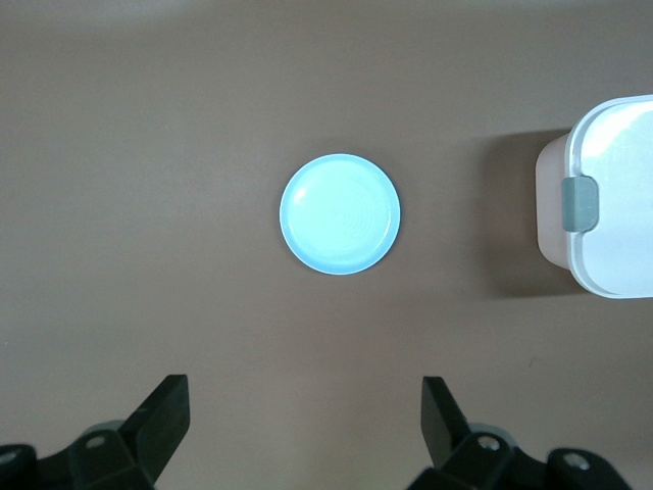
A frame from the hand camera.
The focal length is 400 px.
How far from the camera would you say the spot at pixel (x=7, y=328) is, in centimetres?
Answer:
approx. 66.5 centimetres
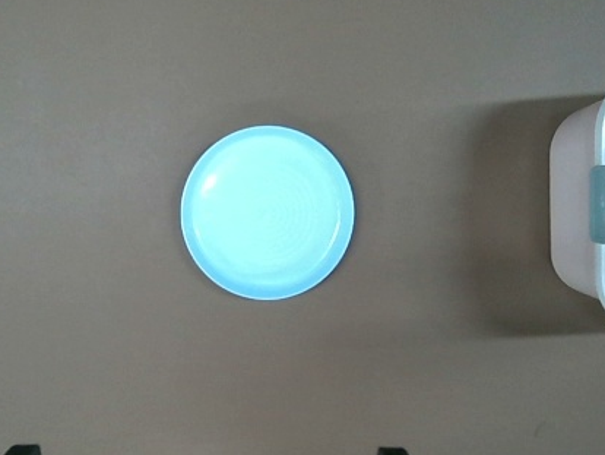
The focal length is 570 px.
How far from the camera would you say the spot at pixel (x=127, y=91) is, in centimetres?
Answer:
approx. 61.2 centimetres
